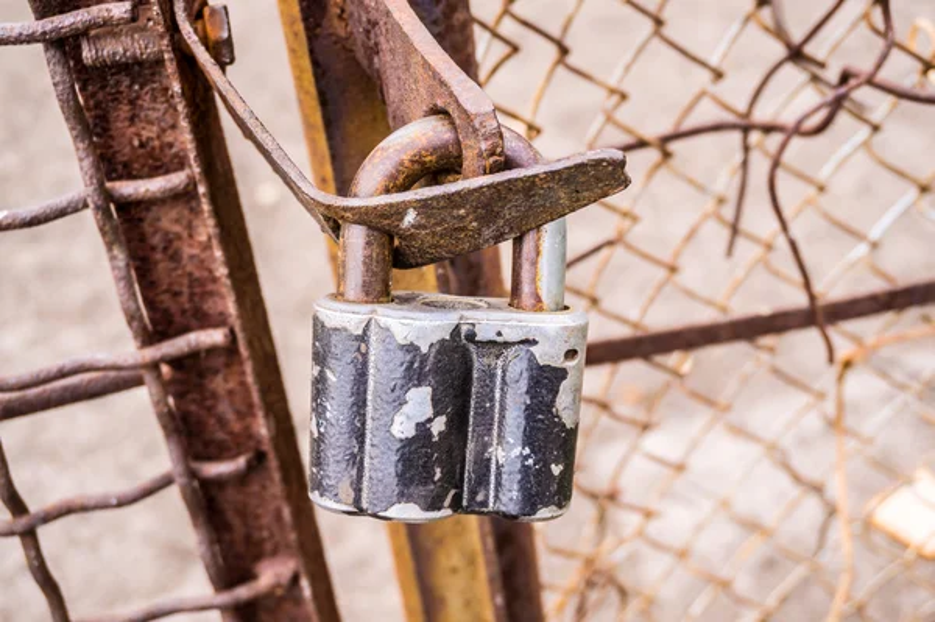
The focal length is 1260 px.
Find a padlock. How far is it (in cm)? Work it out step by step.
Pixel: (443, 370)
Endpoints: (430, 117), (452, 513)
Apparent size = sqrt((452 - 430)^2 + (513 - 117)^2) = 397 px
Real size ≈ 9.4 cm
Distance = focal length * real size / apparent size = 1260 * 9.4 / 397 = 29.8 cm
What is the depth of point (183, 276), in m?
0.38
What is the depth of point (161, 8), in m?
0.32
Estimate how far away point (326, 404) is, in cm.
30.1
